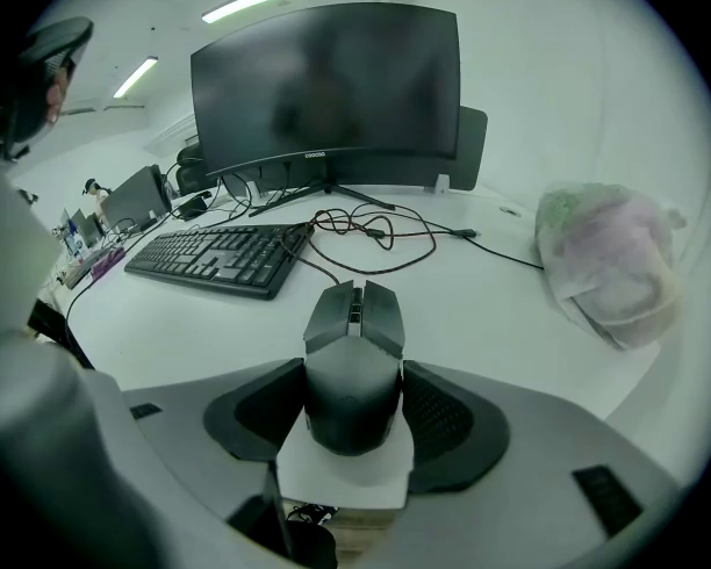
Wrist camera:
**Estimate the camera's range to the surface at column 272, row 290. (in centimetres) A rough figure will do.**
~16 centimetres

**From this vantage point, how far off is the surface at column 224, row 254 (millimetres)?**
~200 millimetres

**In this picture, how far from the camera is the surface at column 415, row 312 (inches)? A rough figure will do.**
~6 inches

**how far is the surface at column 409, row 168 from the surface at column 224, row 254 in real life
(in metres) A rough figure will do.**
~0.49 metres

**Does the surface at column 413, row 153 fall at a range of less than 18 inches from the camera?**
yes

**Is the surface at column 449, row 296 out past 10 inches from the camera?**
no

